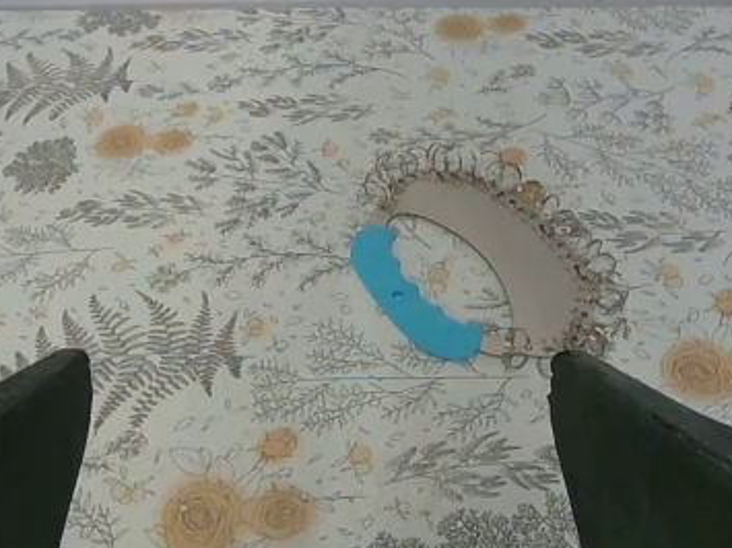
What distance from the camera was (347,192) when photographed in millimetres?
554

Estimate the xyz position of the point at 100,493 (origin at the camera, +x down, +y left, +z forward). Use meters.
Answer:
(0.116, 0.141, 0.420)

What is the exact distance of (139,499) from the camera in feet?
1.369

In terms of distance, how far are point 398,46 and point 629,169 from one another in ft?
0.713

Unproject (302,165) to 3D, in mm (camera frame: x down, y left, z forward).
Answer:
(-77, 46, 573)

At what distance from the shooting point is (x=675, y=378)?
45.0 centimetres

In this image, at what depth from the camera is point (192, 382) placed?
46.2 centimetres

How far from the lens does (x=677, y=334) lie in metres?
0.467

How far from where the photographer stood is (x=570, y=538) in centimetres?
39.5

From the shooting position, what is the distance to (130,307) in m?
0.498

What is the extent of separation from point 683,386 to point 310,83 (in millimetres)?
356

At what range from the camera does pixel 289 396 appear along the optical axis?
0.453m

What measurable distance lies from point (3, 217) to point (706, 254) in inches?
18.43

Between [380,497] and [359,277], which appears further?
[359,277]

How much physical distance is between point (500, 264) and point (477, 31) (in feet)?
0.824

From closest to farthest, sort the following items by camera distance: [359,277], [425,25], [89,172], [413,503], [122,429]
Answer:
[413,503] < [122,429] < [359,277] < [89,172] < [425,25]

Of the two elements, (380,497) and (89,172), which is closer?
(380,497)
